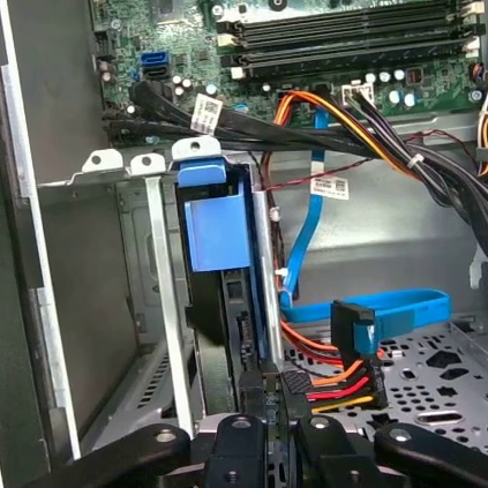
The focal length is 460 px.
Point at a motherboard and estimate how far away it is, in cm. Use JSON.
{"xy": [241, 20], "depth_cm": 29.4}
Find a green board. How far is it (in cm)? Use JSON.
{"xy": [124, 0], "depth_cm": 29.6}
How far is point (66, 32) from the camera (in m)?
0.255
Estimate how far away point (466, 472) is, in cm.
9.0
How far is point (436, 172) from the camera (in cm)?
24.3
